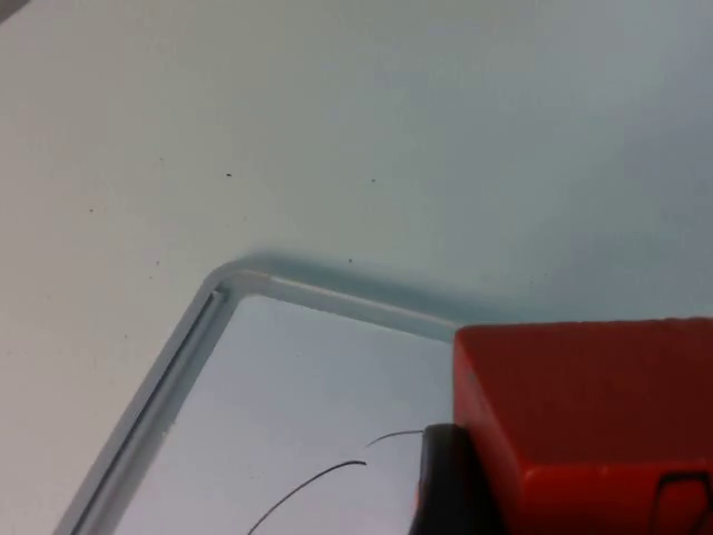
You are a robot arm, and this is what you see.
- What distance is the red cube located at (x=591, y=424) from the camera at?
- 3.7 inches.
- If I'm looking through this camera, how far away is the spot at pixel (x=130, y=236)?
- 12.5 inches.
- How far is it from the spot at pixel (x=284, y=371) over to the red cube located at (x=591, y=424)?
- 7.0 inches.
- Which is nearest the camera out of the spot at pixel (x=426, y=280) and the spot at pixel (x=539, y=144)?
- The spot at pixel (x=426, y=280).
- For my depth test, please say which of the spot at pixel (x=32, y=66) and the spot at pixel (x=284, y=371) is the farther object.
- The spot at pixel (x=32, y=66).
- Estimate the true distance between the spot at pixel (x=32, y=66) and the spot at pixel (x=341, y=373).
- 11.6 inches.
- Say the depth of the spot at pixel (x=341, y=373).
- 10.2 inches.
